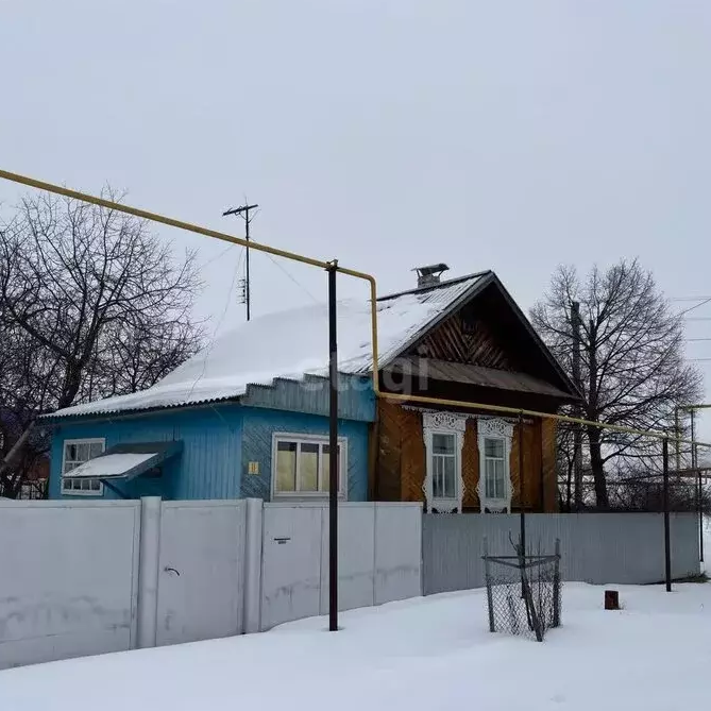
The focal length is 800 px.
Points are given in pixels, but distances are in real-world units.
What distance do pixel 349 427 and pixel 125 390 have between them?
1101 centimetres

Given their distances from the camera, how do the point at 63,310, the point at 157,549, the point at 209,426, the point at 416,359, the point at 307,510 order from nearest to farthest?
the point at 157,549, the point at 307,510, the point at 209,426, the point at 416,359, the point at 63,310

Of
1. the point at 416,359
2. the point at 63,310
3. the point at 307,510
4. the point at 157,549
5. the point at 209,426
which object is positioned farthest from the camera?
the point at 63,310

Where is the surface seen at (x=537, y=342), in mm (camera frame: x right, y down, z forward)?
(4045, -282, 17847)

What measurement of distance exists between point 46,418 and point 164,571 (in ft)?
27.1

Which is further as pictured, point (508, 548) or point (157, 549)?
point (508, 548)

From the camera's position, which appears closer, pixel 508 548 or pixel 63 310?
pixel 508 548

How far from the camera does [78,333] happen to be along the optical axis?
21.7m

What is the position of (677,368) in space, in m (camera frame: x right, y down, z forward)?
(10.03, 0.40, 24.91)

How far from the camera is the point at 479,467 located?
16038 millimetres

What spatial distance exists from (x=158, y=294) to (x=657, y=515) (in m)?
14.7

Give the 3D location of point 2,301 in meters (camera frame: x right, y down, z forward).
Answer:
(-9.14, -1.40, 20.94)

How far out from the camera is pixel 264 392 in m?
11.9

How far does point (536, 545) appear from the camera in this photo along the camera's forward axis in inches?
552

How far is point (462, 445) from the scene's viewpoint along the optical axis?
1568 centimetres

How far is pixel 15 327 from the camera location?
70.7ft

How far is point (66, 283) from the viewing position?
22.6 metres

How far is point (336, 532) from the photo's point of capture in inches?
371

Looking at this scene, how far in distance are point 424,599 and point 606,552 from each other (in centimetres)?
579

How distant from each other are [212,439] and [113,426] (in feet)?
9.88

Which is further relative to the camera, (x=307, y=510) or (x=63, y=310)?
(x=63, y=310)

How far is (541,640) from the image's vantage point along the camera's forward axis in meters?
8.44

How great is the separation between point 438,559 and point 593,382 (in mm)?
14712
